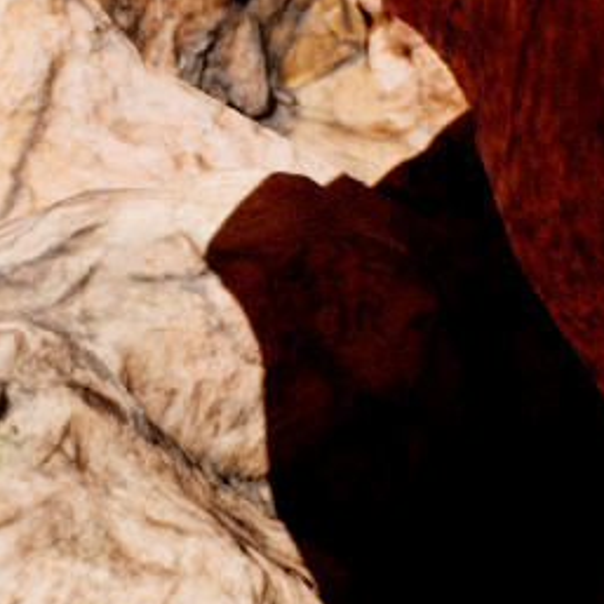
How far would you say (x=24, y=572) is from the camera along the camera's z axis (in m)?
6.52

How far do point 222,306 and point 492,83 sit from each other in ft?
17.3

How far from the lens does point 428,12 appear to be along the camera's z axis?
512cm

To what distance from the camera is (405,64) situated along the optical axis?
23039mm

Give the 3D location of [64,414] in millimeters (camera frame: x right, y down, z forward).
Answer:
(-2268, 1020, 7158)

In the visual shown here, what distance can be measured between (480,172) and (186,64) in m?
9.33

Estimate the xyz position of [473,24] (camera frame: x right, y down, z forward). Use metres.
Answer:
(0.77, -1.27, 3.36)

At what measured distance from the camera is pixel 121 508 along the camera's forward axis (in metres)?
7.04

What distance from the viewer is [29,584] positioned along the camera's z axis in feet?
21.3

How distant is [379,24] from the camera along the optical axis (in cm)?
2352

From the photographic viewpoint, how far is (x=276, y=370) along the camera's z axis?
29.7ft

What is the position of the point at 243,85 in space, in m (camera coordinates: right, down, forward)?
(-1.85, -6.75, 22.39)

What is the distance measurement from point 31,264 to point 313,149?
1584 cm

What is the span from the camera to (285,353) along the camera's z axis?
29.7ft

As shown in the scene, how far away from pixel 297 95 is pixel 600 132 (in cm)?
2184

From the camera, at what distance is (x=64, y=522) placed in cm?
669

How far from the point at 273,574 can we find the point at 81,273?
3531 mm
